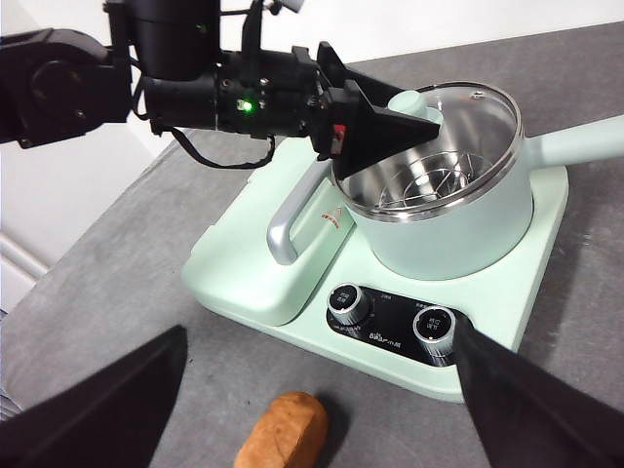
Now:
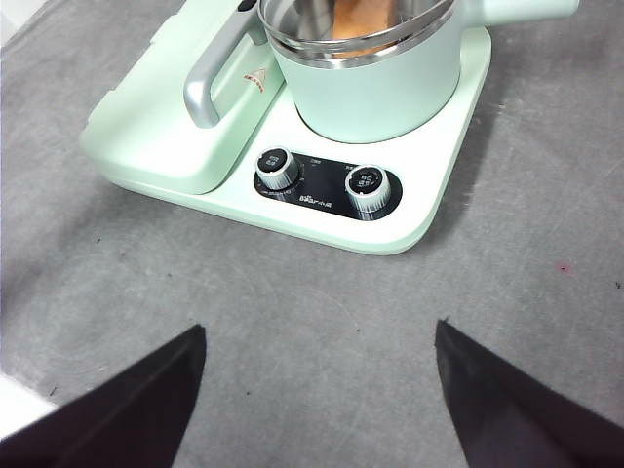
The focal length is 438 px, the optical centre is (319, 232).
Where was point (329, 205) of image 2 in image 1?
[398, 345]
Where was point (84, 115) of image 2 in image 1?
[191, 242]
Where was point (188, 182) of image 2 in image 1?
[267, 315]
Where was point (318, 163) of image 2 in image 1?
[388, 298]
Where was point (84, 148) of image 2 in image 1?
[184, 279]
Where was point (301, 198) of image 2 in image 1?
[371, 335]
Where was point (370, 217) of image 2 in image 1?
[442, 362]
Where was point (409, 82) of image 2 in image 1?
[475, 227]
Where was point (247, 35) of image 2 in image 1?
[325, 180]
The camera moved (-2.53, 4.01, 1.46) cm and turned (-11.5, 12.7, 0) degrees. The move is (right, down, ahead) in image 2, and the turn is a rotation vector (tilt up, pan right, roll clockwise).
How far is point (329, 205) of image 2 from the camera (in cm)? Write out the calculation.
Match in image 1: (398, 345)
Lens distortion: small
Corrected for the turn = (398, 345) rotated by (11.5, -12.7, 0) degrees = (299, 253)
Disparity in y = 253 − 205 = 48 px
Pixels from centre = 253 − 232 = 21 px
Depth = (focal length × move down − pixels from centre × move ahead) ÷ disparity = (438 × 4.01 − 21 × 1.46) ÷ 48 = (1756.38 − 30.66) ÷ 48 = 1725.72 ÷ 48 = 36.0 cm
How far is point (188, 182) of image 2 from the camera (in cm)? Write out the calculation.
Match in image 1: (267, 315)
Lens distortion: small
Corrected for the turn = (267, 315) rotated by (11.5, -12.7, 0) degrees = (166, 228)
Disparity in y = 228 − 182 = 46 px
Pixels from centre = 228 − 232 = -4 px
Depth = (focal length × move down − pixels from centre × move ahead) ÷ disparity = (438 × 4.01 − (-4) × 1.46) ÷ 46 = (1756.38 − (-5.84)) ÷ 46 = 1762.22 ÷ 46 = 38.3 cm
